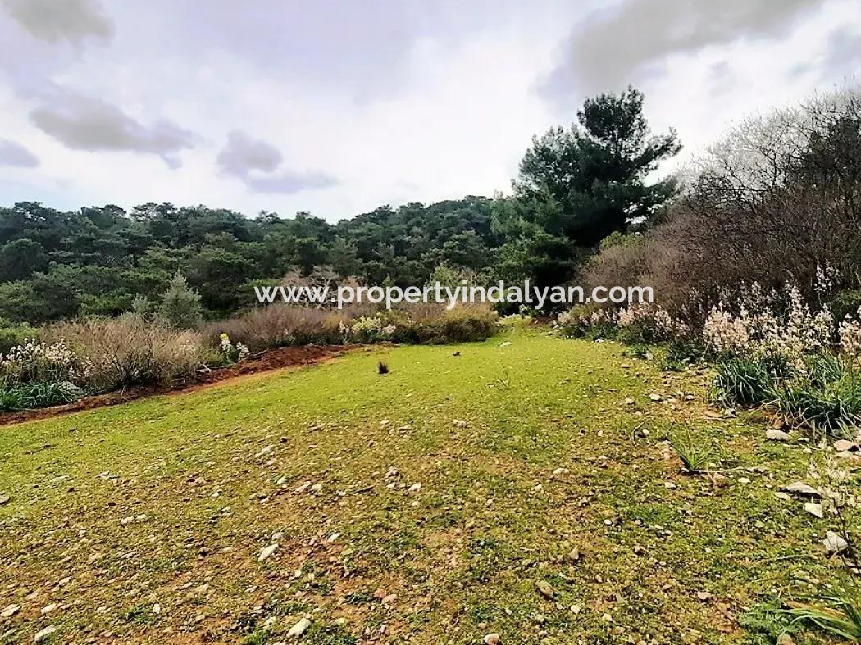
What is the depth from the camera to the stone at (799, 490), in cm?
161.8
